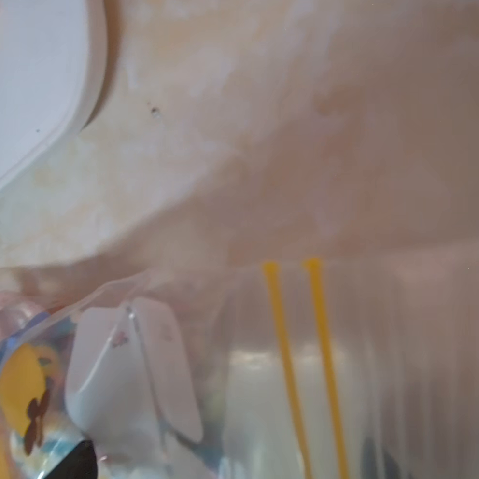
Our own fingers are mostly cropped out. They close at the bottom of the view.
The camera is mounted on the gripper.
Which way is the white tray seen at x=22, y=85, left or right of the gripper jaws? Left.
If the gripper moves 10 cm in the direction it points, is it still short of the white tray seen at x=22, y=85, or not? No.
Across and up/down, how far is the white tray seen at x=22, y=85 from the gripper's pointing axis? Left by 7.9 cm, then up by 9.3 cm.
